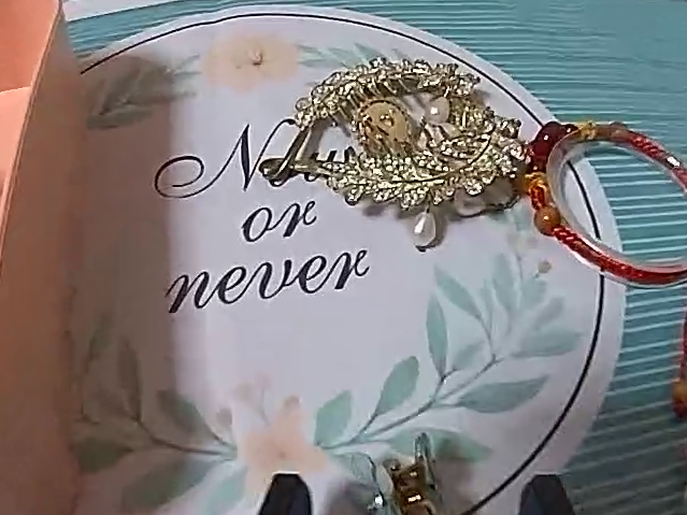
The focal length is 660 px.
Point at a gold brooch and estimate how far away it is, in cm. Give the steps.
Location: (430, 149)
Opposite edges: (302, 98), (515, 189)
Size in pixels = sqrt((515 - 302)^2 + (189 - 98)^2) = 232 px
Physical size ≈ 7.2 cm
Distance from the camera = focal length * physical size / size in pixels = 660 * 7.2 / 232 = 20.5 cm
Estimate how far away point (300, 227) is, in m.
0.178
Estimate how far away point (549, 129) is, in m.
0.193
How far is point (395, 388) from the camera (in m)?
0.158
